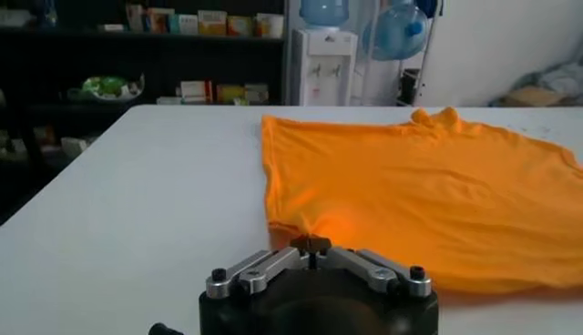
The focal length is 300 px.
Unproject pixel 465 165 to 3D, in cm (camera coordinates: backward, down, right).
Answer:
(-49.4, -1.2, 28.8)

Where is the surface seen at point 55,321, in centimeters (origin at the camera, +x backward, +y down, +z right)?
(-23.6, 11.9, -18.8)

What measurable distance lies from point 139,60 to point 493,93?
2438 millimetres

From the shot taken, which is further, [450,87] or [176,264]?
[450,87]

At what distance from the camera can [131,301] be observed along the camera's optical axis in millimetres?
254

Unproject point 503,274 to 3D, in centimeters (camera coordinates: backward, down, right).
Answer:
(-28.9, 9.9, 20.6)

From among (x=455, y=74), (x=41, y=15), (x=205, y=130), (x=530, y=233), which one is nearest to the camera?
(x=530, y=233)

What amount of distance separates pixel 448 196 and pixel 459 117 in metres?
0.38

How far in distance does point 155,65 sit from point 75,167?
5.038 ft

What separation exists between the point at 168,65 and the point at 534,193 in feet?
6.04

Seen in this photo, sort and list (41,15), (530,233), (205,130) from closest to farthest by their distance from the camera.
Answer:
(530,233) → (205,130) → (41,15)

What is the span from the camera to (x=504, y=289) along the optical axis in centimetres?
27.6

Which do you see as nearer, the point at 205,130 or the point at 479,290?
the point at 479,290

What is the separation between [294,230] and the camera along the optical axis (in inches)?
13.05

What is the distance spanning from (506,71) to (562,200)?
7.308 feet

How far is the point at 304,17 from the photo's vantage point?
1551mm

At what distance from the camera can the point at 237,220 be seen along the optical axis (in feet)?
1.15

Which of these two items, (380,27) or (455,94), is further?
(455,94)

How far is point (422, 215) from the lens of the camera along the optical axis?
369 mm

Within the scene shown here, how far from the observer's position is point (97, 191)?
38.8 centimetres

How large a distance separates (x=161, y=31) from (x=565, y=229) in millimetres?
1844

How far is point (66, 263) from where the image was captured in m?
0.29

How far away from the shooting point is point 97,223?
1.102 feet
